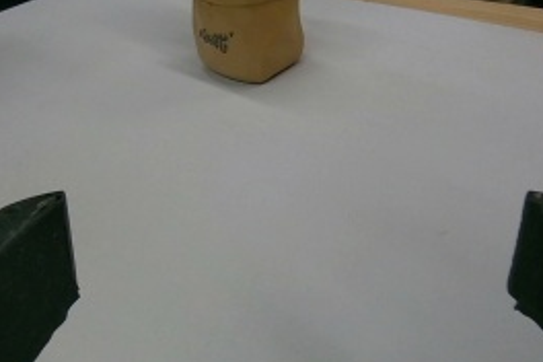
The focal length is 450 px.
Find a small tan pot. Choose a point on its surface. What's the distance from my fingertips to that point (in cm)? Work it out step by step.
Where the fingertips would meet: at (285, 211), depth ~ 11.2 cm
Small tan pot: at (245, 7), depth ~ 29.0 cm
Forward = object depth - fingertip depth = 29.0 - 11.2 = 17.8 cm
Right of the fingertips ~ -1.1 cm
Down from the fingertips ~ -11.9 cm
Straight-line distance = sqrt(forward**2 + right**2 + down**2) = sqrt(17.8**2 + (-1.1)**2 + (-11.9)**2) = 21.4 cm
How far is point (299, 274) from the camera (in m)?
0.194
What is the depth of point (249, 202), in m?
0.234
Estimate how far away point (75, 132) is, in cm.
31.2
